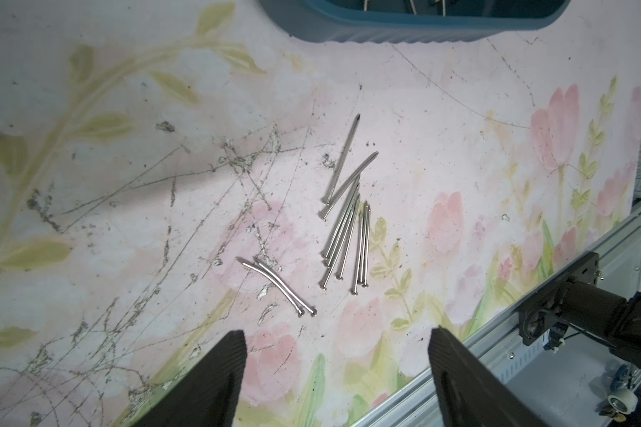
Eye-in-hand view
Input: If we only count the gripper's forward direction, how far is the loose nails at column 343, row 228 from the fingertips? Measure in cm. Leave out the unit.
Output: 12.1
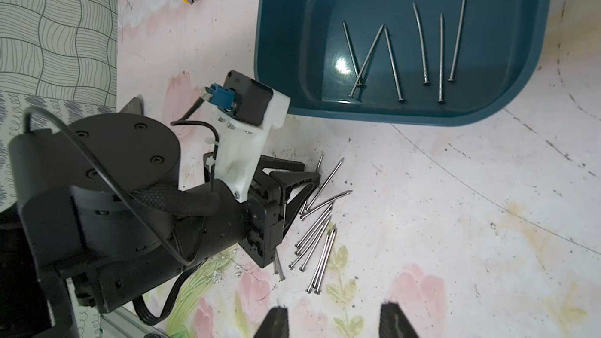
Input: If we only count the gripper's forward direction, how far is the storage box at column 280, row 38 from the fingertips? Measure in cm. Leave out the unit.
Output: 27.6
